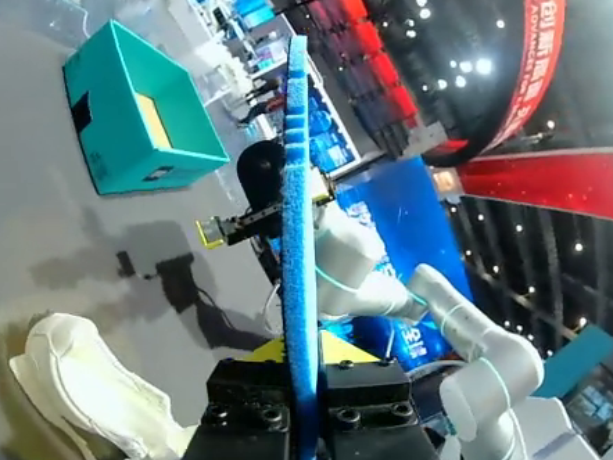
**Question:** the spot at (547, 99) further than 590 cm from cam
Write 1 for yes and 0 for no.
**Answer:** 0

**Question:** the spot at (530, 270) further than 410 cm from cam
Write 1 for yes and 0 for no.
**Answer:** 1

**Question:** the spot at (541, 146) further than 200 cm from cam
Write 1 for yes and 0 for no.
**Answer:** 1

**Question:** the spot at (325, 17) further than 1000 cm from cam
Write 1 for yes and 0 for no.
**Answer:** 0

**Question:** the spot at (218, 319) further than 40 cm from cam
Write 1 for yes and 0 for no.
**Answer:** 1

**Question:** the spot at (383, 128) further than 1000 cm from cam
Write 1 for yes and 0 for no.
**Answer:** 0

